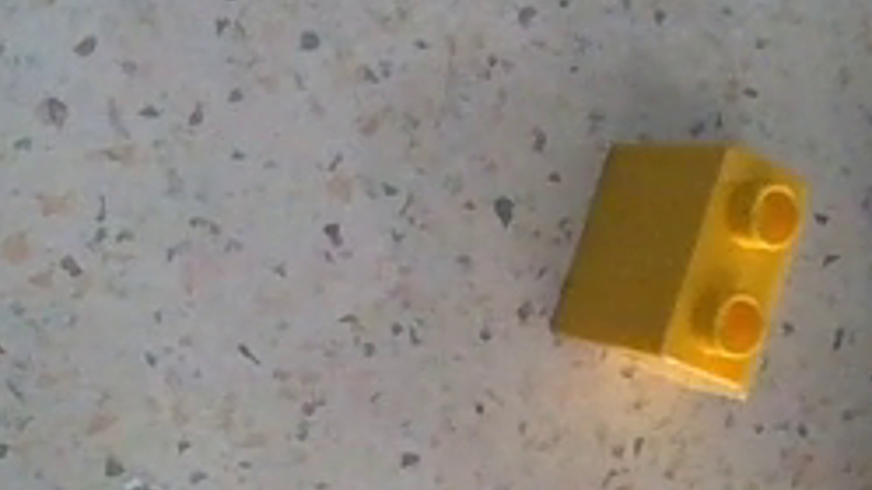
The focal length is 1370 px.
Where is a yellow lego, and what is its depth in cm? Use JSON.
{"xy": [695, 225], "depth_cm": 19.1}
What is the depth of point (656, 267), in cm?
19.5
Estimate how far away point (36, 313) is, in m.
0.174
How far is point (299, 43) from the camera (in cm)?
18.5
